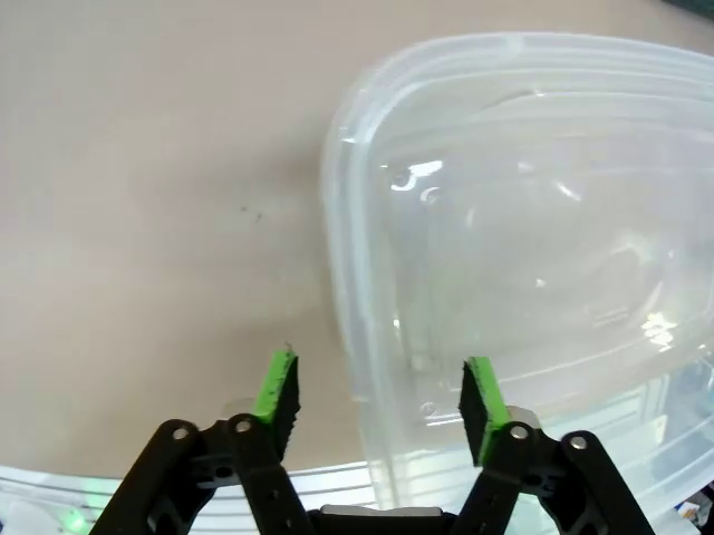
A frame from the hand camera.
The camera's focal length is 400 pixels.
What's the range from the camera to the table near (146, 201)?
178 millimeters

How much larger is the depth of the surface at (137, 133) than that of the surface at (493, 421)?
63 millimeters

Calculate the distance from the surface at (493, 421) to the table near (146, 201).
177 millimeters

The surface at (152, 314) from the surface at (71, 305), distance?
53 millimeters

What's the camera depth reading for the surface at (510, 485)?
81 millimeters

